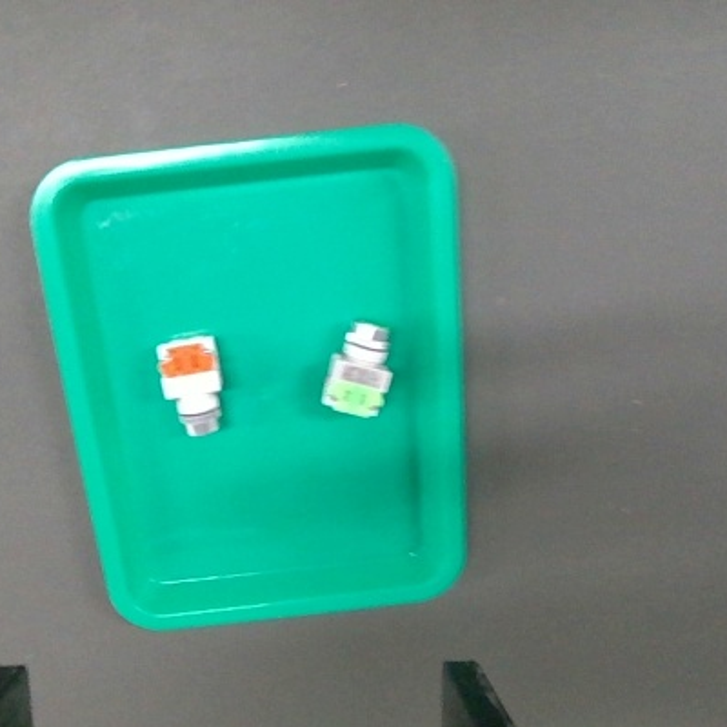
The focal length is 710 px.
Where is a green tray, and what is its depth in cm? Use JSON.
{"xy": [264, 244], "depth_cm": 46.9}
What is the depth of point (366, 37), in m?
0.43
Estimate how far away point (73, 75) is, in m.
0.43
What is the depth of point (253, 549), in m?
0.54
